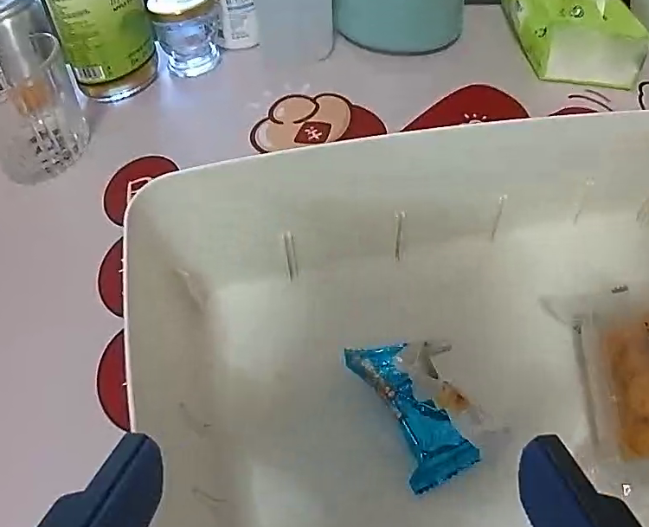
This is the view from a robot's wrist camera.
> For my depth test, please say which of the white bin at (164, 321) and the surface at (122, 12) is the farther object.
The surface at (122, 12).
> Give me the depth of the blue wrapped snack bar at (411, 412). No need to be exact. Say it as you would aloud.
Twenty-two centimetres.
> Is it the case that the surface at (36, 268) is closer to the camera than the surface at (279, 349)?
No.
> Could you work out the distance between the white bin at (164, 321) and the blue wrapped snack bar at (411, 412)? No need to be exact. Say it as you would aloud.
Eleven centimetres.
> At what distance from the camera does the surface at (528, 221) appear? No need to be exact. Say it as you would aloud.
Thirty centimetres.
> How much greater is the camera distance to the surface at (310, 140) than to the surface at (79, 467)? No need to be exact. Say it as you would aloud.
Twelve centimetres.
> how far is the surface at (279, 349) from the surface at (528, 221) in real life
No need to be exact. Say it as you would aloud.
Sixteen centimetres.
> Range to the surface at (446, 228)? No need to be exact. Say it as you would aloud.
Twenty-nine centimetres.
